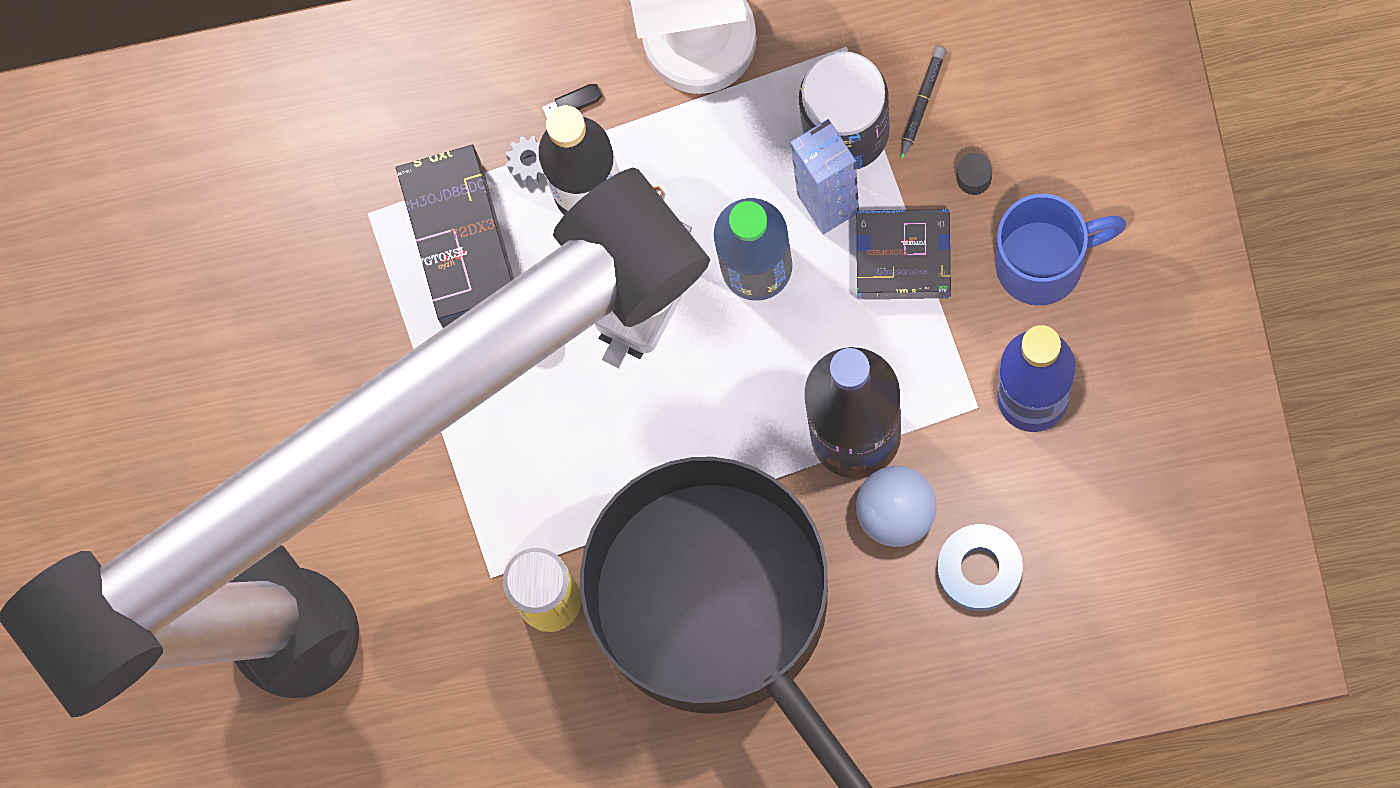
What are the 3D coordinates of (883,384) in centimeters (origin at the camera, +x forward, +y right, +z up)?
(317.5, 14.4, 0.7)

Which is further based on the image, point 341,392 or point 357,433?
point 341,392

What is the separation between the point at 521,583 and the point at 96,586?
47.9 cm

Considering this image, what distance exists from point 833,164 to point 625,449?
32.7 centimetres

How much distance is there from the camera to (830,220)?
338.5cm

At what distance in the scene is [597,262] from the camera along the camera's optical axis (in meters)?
2.974

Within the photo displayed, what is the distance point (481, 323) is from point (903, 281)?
1.774 ft

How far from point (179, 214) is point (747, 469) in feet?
1.827

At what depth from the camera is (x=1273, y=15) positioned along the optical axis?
13.825 ft

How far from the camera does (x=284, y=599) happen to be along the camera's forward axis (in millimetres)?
3217

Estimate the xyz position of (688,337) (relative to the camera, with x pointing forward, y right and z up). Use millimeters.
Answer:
(3411, -10, 48)

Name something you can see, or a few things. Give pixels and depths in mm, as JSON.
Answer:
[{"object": "mug", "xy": [1046, 247], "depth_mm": 3406}, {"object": "box", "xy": [825, 176], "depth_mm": 3235}]

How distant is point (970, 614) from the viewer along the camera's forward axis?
132.22 inches

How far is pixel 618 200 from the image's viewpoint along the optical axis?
298.0 cm

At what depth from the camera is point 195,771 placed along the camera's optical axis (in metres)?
3.369

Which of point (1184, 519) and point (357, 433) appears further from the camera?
point (1184, 519)

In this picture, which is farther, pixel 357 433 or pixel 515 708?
pixel 515 708

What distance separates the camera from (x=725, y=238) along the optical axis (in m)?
3.279
